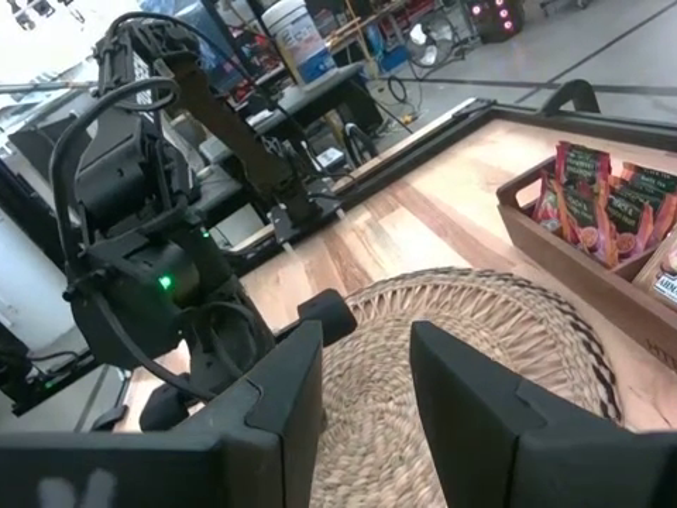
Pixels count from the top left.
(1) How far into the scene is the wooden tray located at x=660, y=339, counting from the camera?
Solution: around 0.28 metres
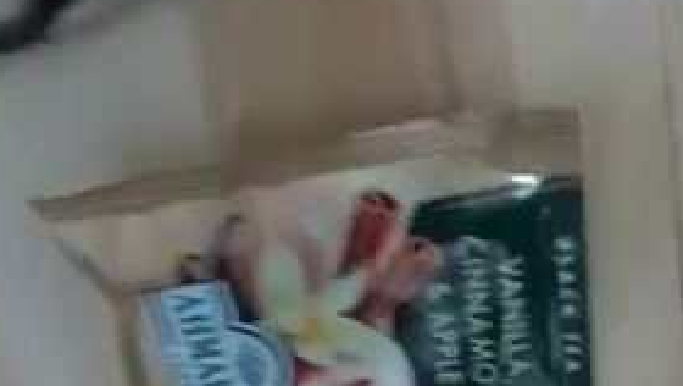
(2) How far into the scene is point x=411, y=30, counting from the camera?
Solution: around 0.11 metres
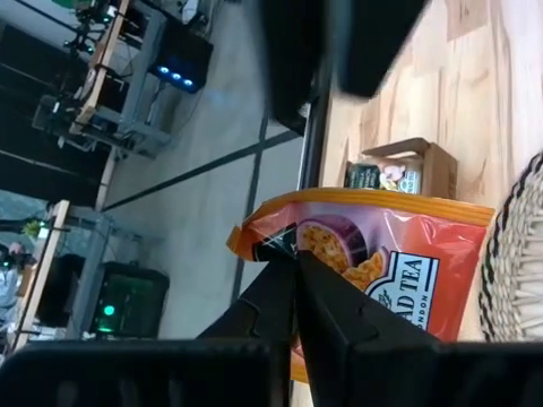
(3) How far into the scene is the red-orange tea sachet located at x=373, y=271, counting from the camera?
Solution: around 0.10 metres
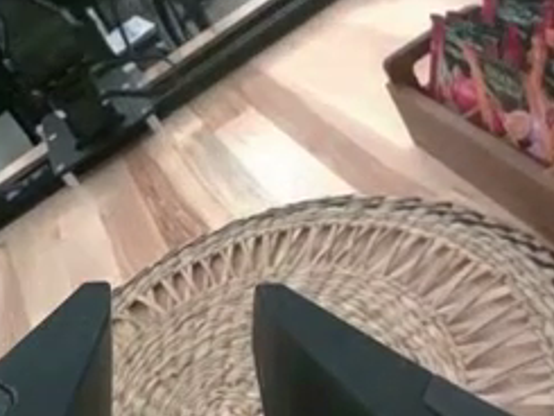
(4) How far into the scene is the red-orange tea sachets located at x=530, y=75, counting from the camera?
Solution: around 0.41 metres
